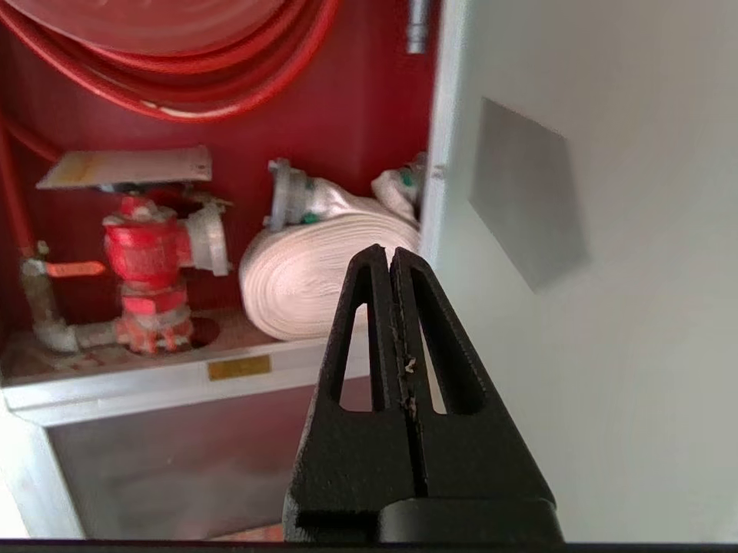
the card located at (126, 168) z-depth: 63.2 centimeters
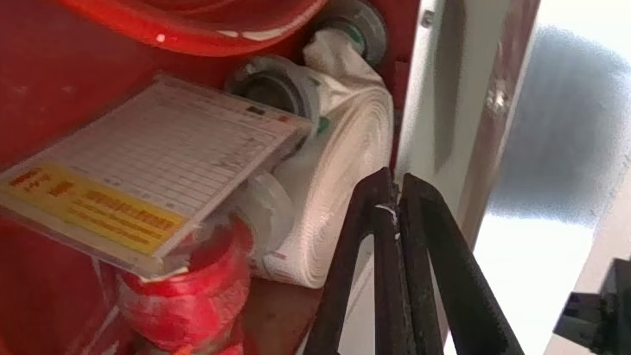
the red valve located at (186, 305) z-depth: 41.2 centimeters
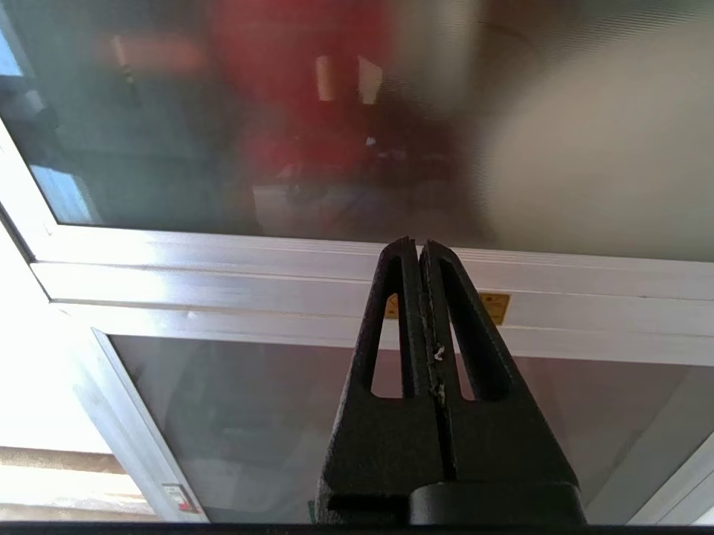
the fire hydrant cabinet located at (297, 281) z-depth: 34.9 centimeters
